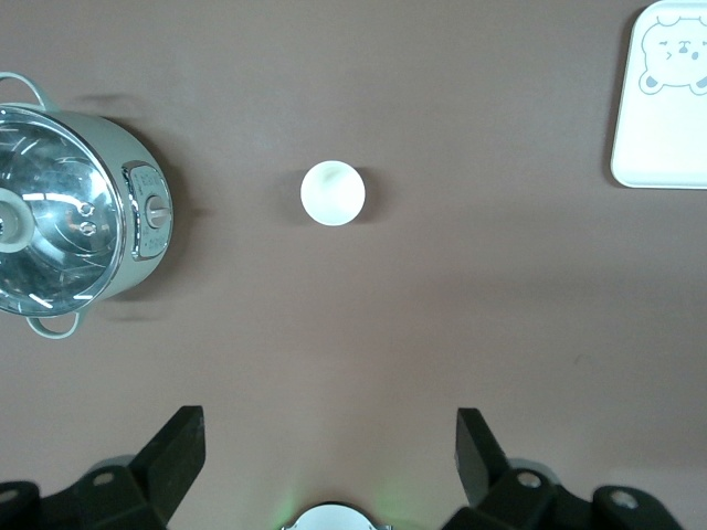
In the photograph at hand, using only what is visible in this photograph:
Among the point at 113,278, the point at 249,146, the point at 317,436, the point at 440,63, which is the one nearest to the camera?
the point at 113,278

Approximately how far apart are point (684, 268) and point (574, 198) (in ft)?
0.617

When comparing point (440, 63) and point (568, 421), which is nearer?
point (440, 63)

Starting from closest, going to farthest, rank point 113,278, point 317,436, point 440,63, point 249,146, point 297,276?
point 113,278
point 440,63
point 249,146
point 297,276
point 317,436

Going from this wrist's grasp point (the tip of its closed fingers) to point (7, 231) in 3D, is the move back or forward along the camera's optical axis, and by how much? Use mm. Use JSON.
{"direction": "forward", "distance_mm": 284}

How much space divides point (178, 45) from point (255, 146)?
0.160 metres

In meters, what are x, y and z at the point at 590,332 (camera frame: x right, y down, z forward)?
(0.340, 0.092, 0.619)

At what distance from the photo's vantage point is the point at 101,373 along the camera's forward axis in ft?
2.220

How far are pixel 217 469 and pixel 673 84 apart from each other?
865 millimetres

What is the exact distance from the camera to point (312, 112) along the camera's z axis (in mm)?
569

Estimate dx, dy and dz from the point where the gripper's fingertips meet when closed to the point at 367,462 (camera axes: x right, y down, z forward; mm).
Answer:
(27, 248, 525)

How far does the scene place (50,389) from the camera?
68.8 centimetres

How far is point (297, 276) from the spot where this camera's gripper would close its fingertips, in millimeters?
468

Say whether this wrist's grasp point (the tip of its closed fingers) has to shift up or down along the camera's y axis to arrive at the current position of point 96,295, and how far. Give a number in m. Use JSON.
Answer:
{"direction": "up", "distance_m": 0.031}

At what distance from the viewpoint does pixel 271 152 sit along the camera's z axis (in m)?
0.584

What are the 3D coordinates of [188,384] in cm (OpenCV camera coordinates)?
(-26.6, 18.2, 67.3)

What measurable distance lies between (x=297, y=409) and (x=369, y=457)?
141 mm

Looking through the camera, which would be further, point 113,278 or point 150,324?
point 150,324

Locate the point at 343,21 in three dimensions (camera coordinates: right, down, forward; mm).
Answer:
(-18, -316, 541)

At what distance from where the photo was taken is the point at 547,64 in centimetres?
54.1

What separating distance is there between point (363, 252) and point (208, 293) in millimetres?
240

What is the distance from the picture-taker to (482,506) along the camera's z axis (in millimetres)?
92

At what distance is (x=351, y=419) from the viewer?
672 millimetres

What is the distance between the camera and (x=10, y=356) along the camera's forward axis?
67.7 cm

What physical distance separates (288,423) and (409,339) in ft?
0.780

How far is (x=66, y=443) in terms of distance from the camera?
2.331 feet

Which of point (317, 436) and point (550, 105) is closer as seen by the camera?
point (550, 105)
